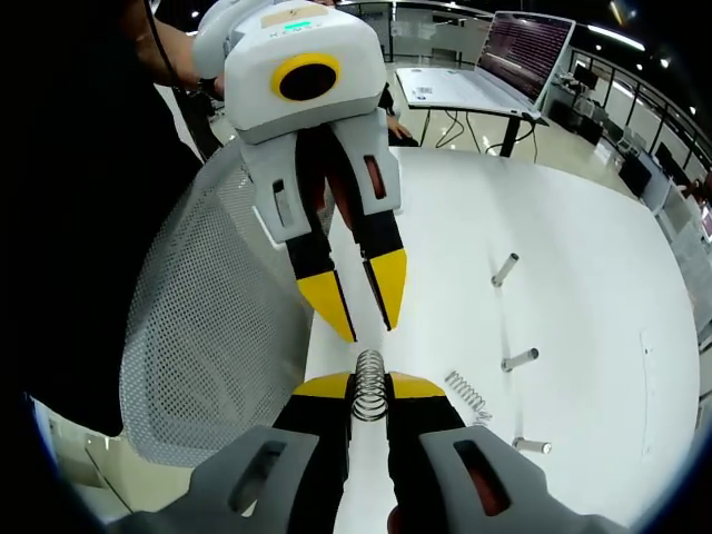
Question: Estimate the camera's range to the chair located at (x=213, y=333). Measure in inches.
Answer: Estimated at 7.9 in.

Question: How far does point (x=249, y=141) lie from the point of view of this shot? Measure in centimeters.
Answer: Looks like 10.0 cm.

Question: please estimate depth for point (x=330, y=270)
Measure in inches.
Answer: It's 4.8 in away.

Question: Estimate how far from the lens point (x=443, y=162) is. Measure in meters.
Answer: Estimated at 0.423 m.

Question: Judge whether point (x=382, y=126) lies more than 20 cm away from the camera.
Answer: No

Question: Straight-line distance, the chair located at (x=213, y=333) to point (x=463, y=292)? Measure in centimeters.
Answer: About 28.9 cm, straight-line.

